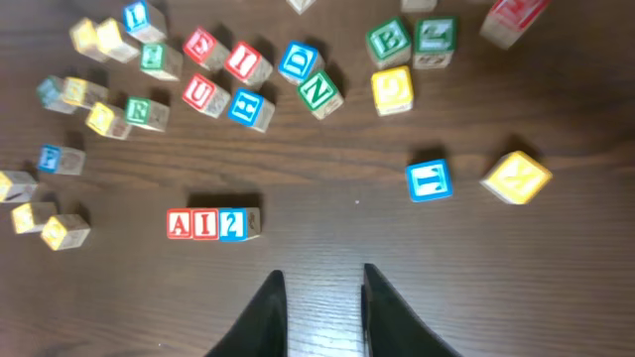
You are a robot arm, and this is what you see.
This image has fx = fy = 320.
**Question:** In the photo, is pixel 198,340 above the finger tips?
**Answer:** No.

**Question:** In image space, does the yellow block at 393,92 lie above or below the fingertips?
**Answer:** The yellow block at 393,92 appears above the fingertips in the photo.

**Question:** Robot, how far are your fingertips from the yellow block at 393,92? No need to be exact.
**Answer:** Measured from the fingertips, the yellow block at 393,92 is 8 in away.

